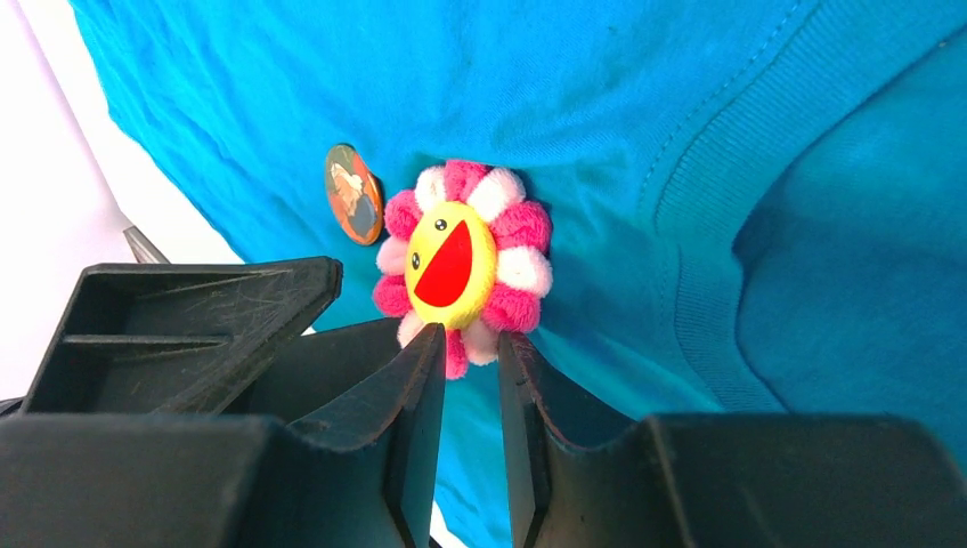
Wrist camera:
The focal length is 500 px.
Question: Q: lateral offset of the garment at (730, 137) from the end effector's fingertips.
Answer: About 5.4 centimetres to the right, I think.

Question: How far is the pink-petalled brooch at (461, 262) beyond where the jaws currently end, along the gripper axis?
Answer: 1.6 centimetres along the approach axis.

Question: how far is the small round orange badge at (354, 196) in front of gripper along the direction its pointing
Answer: 7.7 centimetres ahead.

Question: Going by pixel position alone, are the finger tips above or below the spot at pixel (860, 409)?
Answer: The finger tips appear above the spot at pixel (860, 409) in the image.

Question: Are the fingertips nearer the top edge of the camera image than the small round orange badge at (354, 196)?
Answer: No.

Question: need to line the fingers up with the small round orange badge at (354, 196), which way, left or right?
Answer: Left, that's it.

